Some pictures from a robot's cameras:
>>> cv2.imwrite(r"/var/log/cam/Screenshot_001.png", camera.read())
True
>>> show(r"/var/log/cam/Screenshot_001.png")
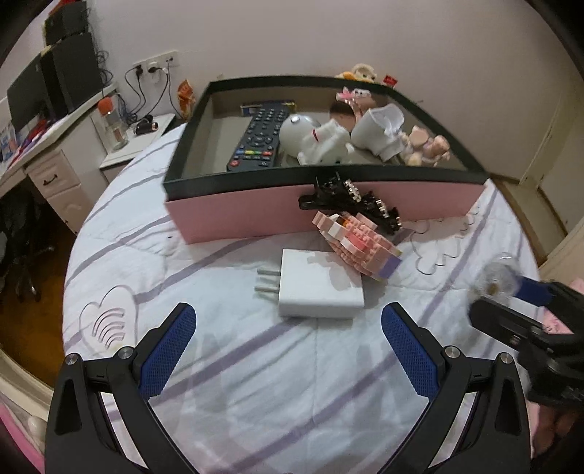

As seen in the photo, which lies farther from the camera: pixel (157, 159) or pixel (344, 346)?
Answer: pixel (157, 159)
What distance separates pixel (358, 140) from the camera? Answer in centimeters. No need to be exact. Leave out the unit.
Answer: 22
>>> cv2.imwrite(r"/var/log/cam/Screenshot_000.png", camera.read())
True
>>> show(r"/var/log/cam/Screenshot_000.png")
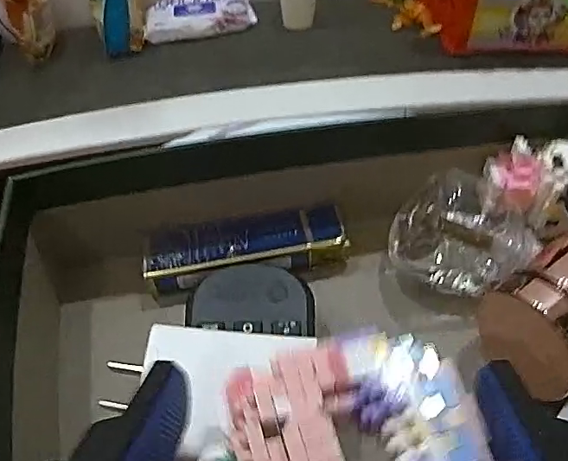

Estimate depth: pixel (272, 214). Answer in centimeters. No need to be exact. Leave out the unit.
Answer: 21
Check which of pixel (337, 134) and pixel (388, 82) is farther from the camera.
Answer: pixel (388, 82)
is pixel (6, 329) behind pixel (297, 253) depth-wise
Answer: No
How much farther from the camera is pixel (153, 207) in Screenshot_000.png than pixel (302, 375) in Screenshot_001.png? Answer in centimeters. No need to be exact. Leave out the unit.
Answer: 8
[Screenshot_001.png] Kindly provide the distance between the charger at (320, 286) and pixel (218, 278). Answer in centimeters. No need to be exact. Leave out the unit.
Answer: 7
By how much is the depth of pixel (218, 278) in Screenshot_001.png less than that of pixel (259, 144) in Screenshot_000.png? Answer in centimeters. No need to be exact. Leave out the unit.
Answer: 4
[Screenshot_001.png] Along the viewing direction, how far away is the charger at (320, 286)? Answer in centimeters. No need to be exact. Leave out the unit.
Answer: 13
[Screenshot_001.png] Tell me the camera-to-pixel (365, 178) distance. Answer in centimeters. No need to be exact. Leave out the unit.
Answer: 14
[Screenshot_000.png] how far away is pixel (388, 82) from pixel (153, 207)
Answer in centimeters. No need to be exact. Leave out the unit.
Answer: 67
